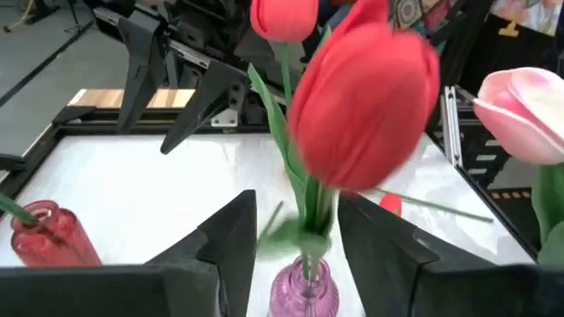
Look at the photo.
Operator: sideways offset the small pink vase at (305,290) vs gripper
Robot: 18 millimeters to the right
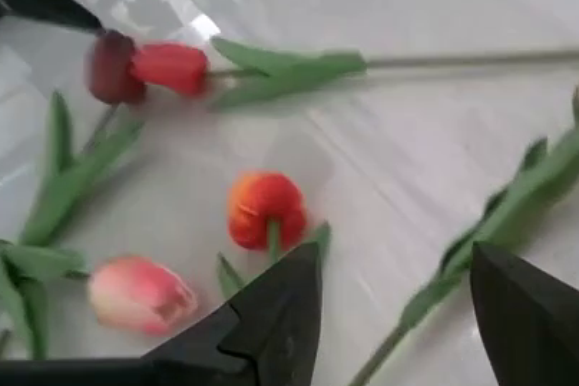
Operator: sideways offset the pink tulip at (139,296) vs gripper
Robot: 98 millimeters to the left
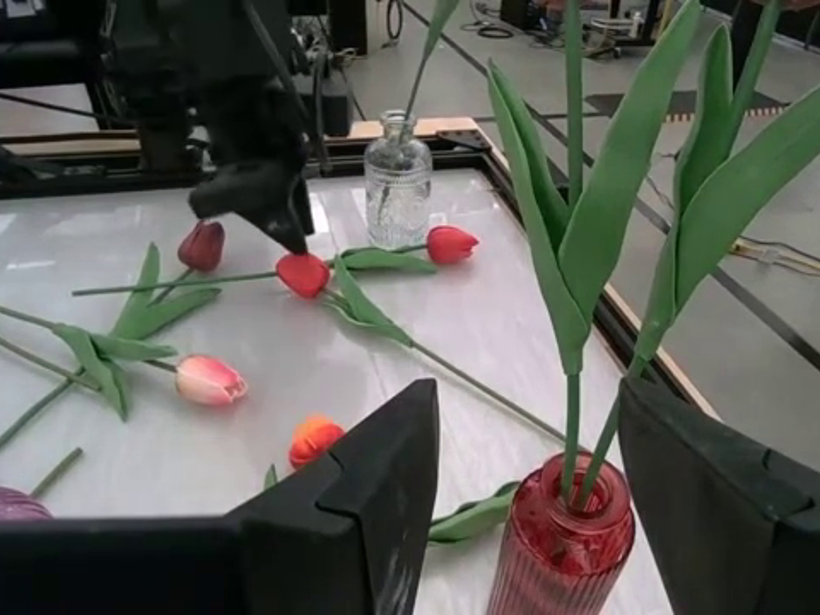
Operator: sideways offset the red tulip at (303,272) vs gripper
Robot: 161 millimeters to the left
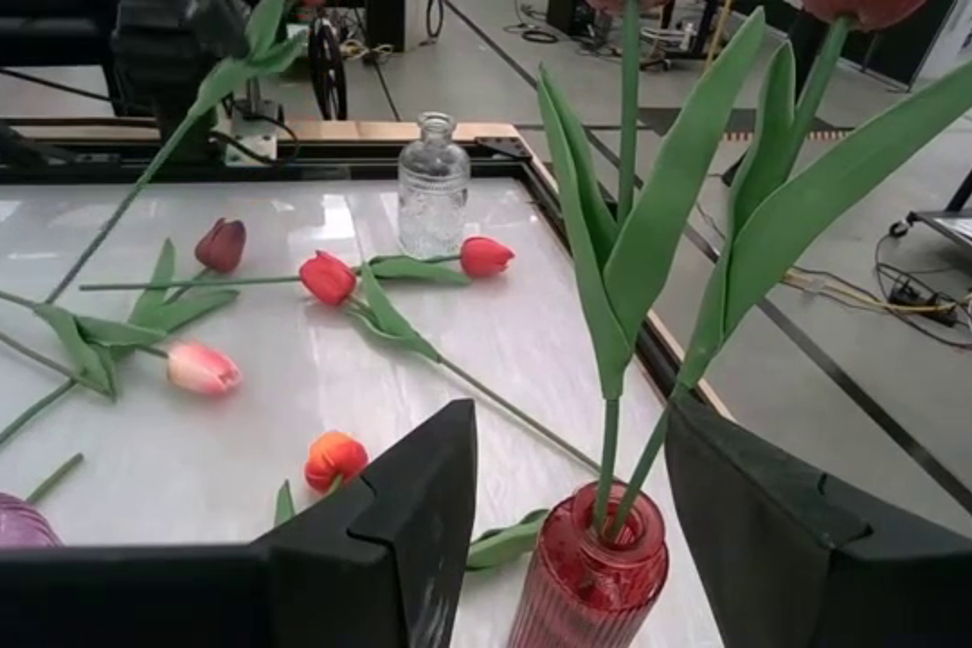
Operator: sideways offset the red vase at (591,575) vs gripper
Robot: 16 millimeters to the right
